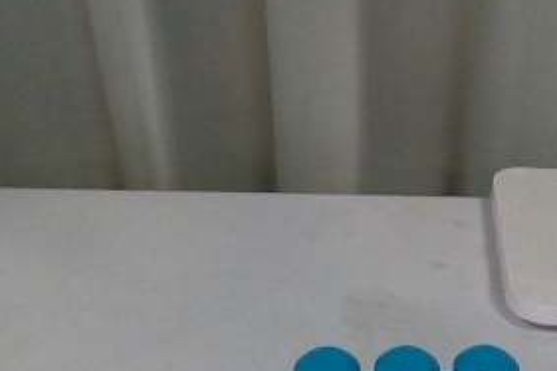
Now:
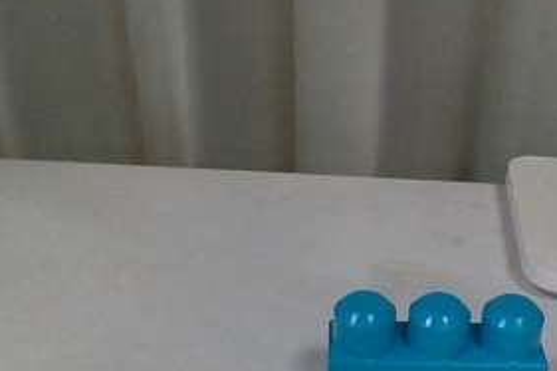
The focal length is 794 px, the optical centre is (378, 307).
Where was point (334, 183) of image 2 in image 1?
[312, 202]
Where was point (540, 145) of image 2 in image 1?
[529, 150]
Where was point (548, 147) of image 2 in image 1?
[537, 152]
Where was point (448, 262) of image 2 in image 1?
[429, 290]
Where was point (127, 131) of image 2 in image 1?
[101, 149]
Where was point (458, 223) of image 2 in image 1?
[441, 243]
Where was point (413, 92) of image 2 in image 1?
[394, 100]
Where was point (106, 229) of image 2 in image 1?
[72, 263]
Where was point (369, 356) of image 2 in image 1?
out of view
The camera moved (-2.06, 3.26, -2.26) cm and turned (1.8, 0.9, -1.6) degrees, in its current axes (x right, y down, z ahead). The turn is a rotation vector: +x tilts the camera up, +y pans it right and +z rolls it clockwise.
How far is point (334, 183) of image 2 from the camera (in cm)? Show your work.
Match in image 1: (312, 202)
Lens distortion: small
Without the rotation = (312, 202) rotated by (-1.8, -0.9, 1.6) degrees = (302, 225)
Shift in y = 225 - 183 = 42 px
Pixels from centre = 225 - 307 = -82 px
Depth = (focal length × move down - pixels from centre × move ahead) / shift = (794 × 3.26 - (-82) × (-2.26)) / 42 = (2588.44 - 185.32) / 42 = 2403.12 / 42 = 57.2 cm
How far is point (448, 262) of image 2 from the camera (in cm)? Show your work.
Match in image 1: (429, 290)
Lens distortion: small
Without the rotation = (429, 290) rotated by (-1.8, -0.9, 1.6) degrees = (417, 316)
Shift in y = 316 - 262 = 54 px
Pixels from centre = 316 - 307 = 9 px
Depth = (focal length × move down - pixels from centre × move ahead) / shift = (794 × 3.26 - 9 × (-2.26)) / 54 = (2588.44 - (-20.34)) / 54 = 2608.78 / 54 = 48.3 cm
